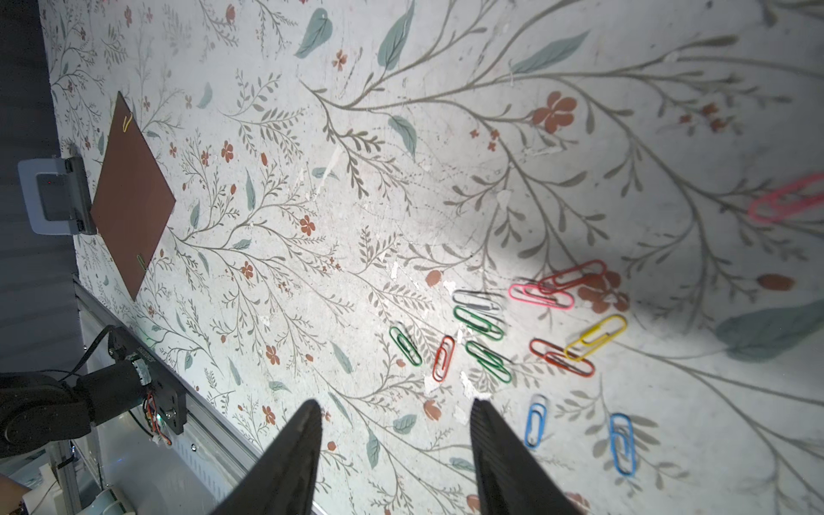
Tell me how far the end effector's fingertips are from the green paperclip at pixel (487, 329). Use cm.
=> 7.5 centimetres
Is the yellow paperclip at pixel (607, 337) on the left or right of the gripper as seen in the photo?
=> right
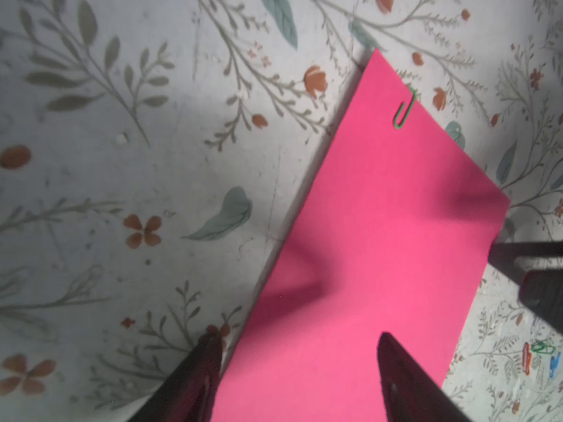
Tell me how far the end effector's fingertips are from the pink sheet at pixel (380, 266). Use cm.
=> 6.0 centimetres
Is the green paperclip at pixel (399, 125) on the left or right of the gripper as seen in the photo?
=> right
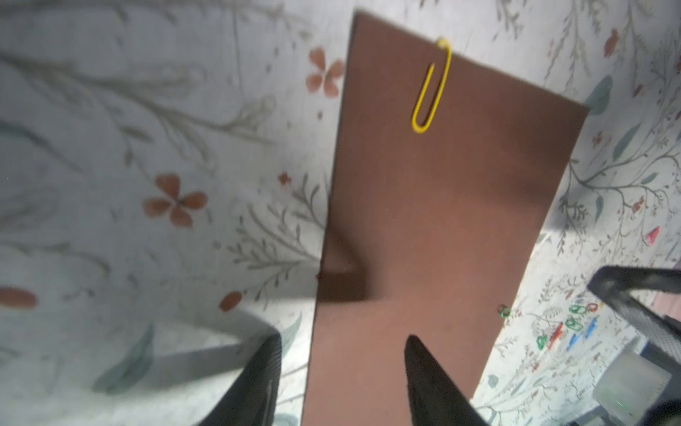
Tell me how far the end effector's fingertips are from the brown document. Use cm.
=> 7.3 centimetres
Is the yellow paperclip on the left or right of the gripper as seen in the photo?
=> right
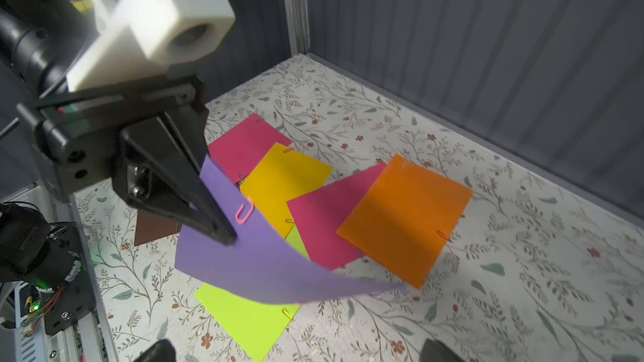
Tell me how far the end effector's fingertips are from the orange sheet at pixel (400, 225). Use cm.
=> 37.5 centimetres
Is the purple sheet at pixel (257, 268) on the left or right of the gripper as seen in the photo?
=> left
